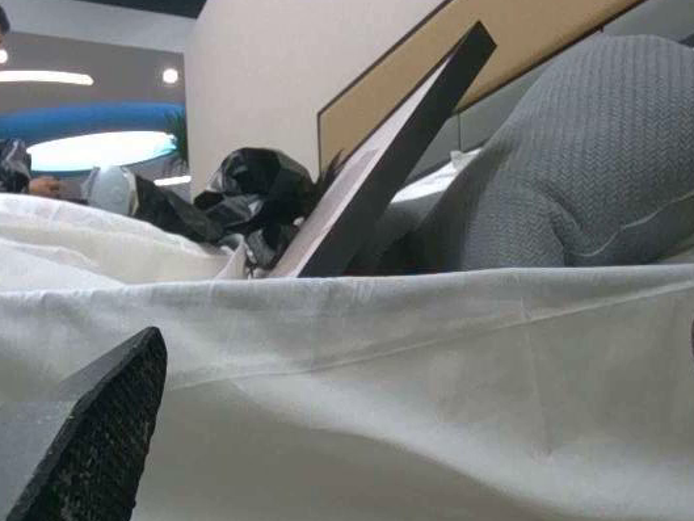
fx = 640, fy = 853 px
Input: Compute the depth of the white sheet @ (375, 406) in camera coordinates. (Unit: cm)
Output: I'd say 40.7 centimetres.
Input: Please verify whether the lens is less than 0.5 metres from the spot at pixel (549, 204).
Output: no
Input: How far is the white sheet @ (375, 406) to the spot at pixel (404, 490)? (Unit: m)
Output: My estimate is 0.045 metres.
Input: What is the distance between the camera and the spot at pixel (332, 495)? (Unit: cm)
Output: Depth: 40.5 centimetres.
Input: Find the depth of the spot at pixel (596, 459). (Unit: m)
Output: The spot at pixel (596, 459) sits about 0.432 metres away.
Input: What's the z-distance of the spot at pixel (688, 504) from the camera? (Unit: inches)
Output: Looks like 17.4 inches.
